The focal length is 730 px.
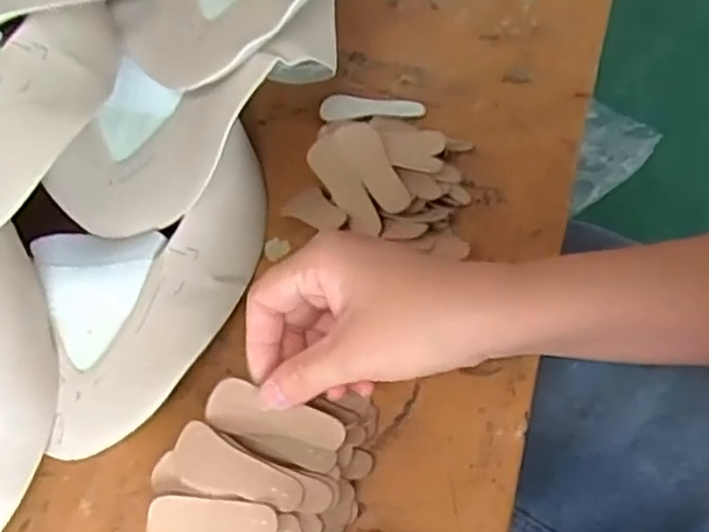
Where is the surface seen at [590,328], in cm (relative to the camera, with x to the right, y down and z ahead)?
(9.6, 2.5, 28.9)

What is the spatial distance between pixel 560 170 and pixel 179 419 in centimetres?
24.4

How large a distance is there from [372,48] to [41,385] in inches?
10.75

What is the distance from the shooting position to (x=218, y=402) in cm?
32.1

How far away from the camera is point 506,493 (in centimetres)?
32.5

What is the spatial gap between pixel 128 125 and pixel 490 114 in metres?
0.203

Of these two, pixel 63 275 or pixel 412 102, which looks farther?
pixel 412 102

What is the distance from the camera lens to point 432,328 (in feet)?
0.922

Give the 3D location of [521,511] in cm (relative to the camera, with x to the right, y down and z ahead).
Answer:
(10.4, 15.3, 44.4)

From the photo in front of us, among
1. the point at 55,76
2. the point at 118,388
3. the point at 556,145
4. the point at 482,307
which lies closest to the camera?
the point at 482,307

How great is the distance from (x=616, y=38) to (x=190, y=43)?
1.127m

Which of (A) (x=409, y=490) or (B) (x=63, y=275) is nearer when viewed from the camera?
(A) (x=409, y=490)

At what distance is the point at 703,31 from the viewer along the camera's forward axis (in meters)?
1.348

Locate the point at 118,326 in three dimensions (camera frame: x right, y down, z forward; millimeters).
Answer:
(-115, 30, 366)

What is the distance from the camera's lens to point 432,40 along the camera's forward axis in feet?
1.507

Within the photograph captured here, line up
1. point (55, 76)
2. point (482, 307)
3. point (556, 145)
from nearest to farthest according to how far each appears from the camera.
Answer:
point (482, 307), point (55, 76), point (556, 145)

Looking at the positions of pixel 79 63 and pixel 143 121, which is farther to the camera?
pixel 143 121

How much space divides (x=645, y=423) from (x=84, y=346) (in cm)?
33.1

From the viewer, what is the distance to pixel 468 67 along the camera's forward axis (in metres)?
0.446

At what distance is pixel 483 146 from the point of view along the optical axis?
41.4 cm

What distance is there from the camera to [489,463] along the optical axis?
33.1 cm

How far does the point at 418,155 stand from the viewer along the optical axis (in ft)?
1.237

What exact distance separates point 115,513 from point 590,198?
1.015 metres
